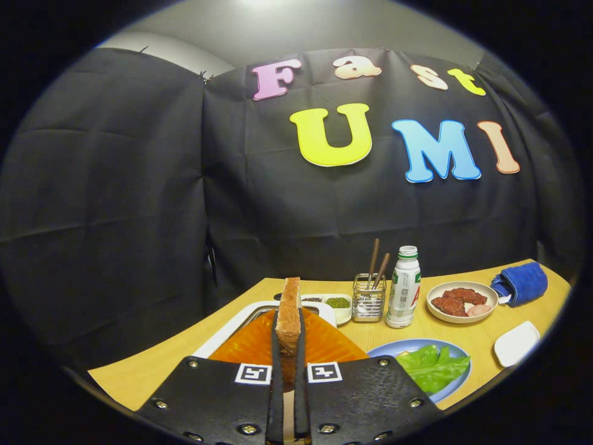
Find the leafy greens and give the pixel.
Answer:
(433,366)

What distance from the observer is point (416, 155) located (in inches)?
23.53

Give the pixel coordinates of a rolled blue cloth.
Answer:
(522, 283)

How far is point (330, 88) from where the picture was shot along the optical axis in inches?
26.02

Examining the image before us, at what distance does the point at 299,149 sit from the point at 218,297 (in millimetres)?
829

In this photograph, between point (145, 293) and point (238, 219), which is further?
point (238, 219)

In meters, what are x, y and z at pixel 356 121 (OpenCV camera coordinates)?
(0.234, -0.446, 0.646)

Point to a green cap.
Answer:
(407, 254)

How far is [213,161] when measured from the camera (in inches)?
29.68

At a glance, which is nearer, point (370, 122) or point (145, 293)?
point (145, 293)

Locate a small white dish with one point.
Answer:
(516, 343)

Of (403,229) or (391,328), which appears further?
(403,229)

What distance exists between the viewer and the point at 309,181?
69.3 cm

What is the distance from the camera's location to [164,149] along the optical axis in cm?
58.6

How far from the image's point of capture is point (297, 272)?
73.0cm

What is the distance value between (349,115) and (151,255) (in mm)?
944

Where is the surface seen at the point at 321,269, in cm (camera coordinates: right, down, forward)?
(9.2, 19.5, 70.5)

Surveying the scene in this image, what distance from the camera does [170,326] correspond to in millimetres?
553

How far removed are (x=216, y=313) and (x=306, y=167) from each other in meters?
0.63

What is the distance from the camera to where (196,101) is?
0.69 metres

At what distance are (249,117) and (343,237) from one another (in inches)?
26.77

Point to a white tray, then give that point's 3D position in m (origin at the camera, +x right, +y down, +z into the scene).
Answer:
[239, 319], at (-0.066, 0.129, 0.198)

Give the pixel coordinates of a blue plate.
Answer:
(454, 383)
